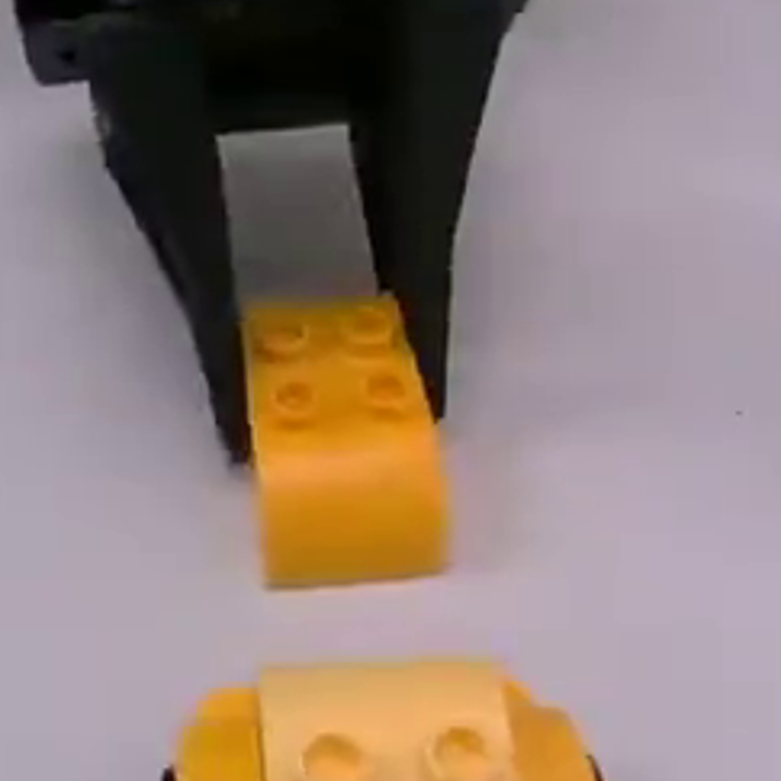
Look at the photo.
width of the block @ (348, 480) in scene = 3 centimeters.
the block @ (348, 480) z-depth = 22 centimeters.
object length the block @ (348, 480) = 5 centimeters.
